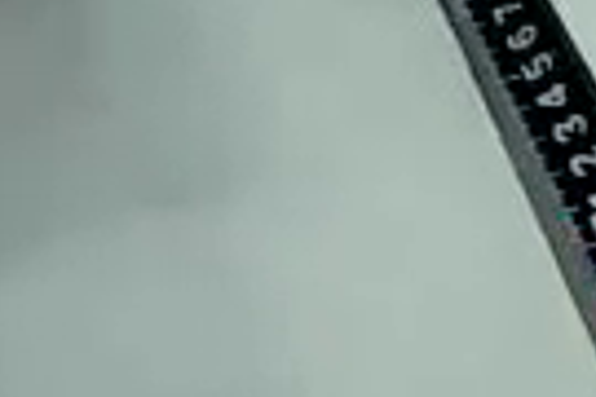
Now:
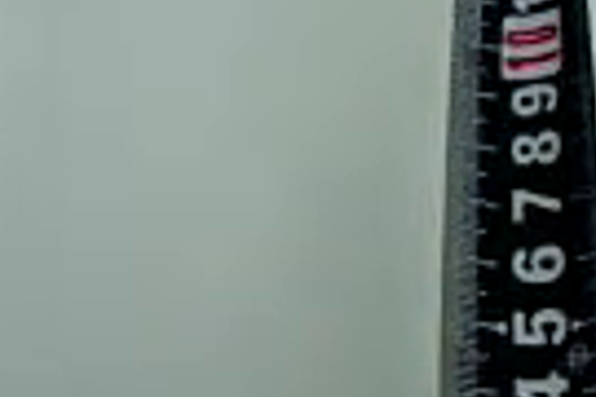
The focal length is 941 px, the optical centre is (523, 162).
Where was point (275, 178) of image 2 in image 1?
[406, 344]
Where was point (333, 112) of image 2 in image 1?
[427, 278]
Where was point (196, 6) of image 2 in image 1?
[271, 232]
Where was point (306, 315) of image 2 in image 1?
out of view
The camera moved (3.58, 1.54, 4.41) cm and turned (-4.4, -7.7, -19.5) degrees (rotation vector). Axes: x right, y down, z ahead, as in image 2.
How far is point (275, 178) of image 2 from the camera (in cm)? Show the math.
Same point in image 1: (406, 344)
Lens distortion: small
Without the rotation = (406, 344) rotated by (4.4, 7.7, 19.5) degrees = (491, 242)
Parallax in x = 491 - 275 = 216 px
Pixels from centre = 491 - 523 = -32 px
Depth = (focal length * move right - pixels from centre * move ahead) / parallax = (941 * 3.58 - (-32) * 4.41) / 216 = (3368.78 - (-141.12)) / 216 = 3509.9 / 216 = 16.2 cm
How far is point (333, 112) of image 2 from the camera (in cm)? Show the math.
Same point in image 1: (427, 278)
Lens distortion: small
Without the rotation = (427, 278) rotated by (4.4, 7.7, 19.5) degrees = (531, 189)
Parallax in x = 531 - 333 = 198 px
Pixels from centre = 531 - 523 = 8 px
Depth = (focal length * move right - pixels from centre * move ahead) / parallax = (941 * 3.58 - 8 * 4.41) / 198 = (3368.78 - 35.28) / 198 = 3333.5 / 198 = 16.8 cm
